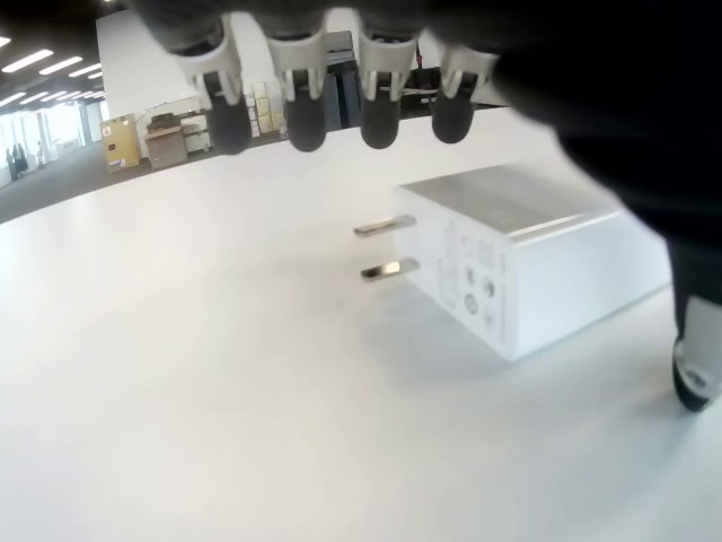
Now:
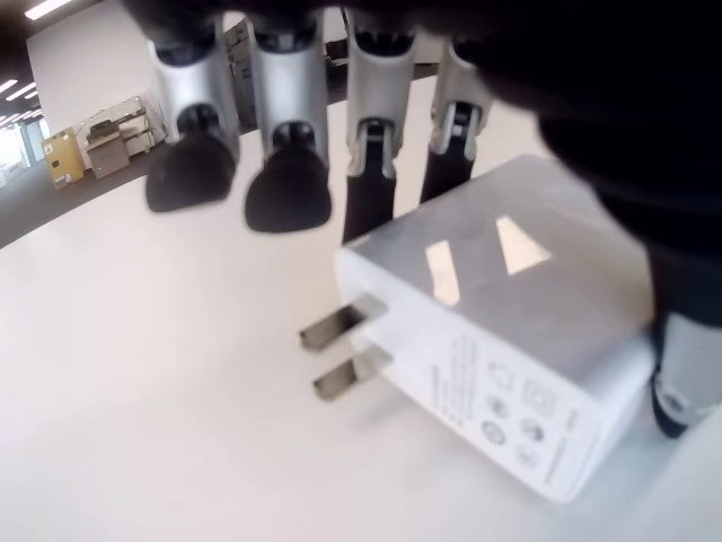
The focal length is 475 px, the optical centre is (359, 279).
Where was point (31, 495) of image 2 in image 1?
[46, 401]
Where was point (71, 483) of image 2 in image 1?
[94, 393]
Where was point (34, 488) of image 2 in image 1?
[52, 395]
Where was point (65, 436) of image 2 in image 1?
[97, 353]
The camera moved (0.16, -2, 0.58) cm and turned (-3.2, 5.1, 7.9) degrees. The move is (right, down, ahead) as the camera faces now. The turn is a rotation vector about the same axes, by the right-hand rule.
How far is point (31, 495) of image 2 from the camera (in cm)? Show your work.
Same point in image 1: (46, 401)
Lens distortion: too large to triangulate
Depth by eye ≈ 9.2 cm
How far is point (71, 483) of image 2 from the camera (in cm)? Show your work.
Same point in image 1: (94, 393)
Lens distortion: too large to triangulate
Depth by eye ≈ 9.6 cm
